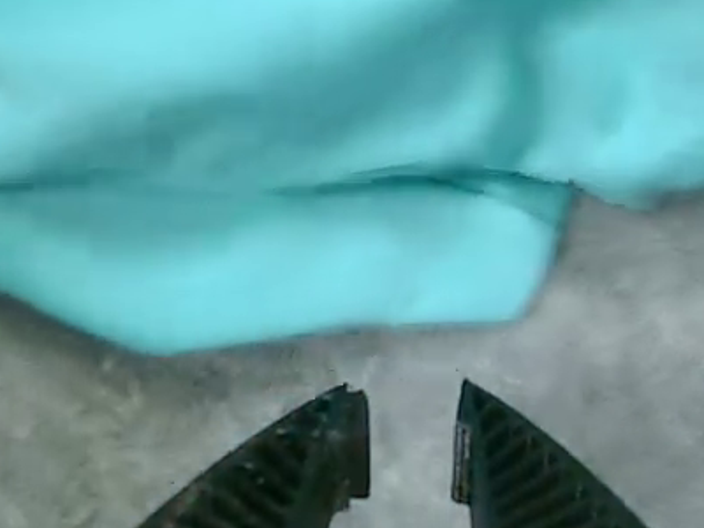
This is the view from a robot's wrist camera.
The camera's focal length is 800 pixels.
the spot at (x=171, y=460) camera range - 20 centimeters
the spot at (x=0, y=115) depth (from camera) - 18 centimeters
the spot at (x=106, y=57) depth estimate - 18 centimeters
